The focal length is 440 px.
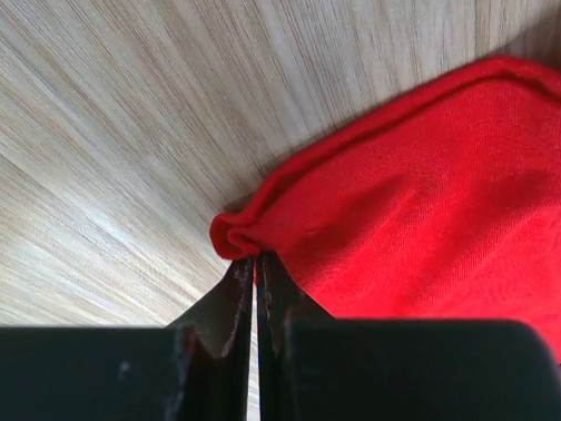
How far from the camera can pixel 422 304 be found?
0.19 meters

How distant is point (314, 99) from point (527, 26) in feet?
0.16

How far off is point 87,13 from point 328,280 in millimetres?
114

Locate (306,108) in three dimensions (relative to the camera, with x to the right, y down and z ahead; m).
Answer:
(0.006, -0.024, 0.103)

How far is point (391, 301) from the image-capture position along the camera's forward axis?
0.19 meters

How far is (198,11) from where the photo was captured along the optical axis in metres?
0.08

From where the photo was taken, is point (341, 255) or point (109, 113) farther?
point (341, 255)

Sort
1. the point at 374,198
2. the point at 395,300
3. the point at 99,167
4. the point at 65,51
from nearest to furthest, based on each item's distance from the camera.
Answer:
1. the point at 65,51
2. the point at 99,167
3. the point at 374,198
4. the point at 395,300

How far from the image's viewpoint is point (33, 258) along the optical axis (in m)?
0.14

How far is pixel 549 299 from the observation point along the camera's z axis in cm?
22.6

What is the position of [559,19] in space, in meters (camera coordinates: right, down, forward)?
(0.060, -0.041, 0.093)

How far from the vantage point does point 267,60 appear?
9.0 centimetres

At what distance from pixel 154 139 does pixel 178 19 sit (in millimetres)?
32

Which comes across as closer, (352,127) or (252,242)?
(352,127)

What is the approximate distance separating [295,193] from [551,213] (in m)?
0.09

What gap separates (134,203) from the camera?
12.1 cm

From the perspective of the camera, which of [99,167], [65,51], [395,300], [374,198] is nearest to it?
[65,51]

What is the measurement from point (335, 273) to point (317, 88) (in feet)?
0.25

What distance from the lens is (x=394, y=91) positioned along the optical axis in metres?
0.10

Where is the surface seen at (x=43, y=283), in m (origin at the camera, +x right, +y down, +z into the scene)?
(-0.081, 0.025, 0.148)

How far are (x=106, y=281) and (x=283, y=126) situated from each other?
0.09m

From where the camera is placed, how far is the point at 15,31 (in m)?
0.08

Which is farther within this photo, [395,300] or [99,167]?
[395,300]
